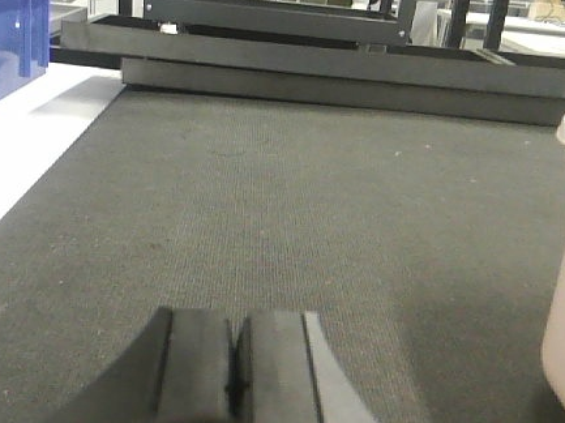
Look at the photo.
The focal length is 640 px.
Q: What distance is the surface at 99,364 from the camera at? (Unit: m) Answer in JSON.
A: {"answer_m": 0.334}
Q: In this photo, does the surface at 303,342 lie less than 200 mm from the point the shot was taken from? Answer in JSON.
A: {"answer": true}
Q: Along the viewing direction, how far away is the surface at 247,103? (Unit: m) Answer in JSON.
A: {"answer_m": 0.920}
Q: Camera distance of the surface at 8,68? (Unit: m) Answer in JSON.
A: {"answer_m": 0.840}
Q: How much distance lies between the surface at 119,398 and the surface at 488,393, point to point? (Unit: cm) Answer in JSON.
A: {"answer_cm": 31.1}
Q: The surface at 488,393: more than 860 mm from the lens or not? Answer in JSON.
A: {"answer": false}
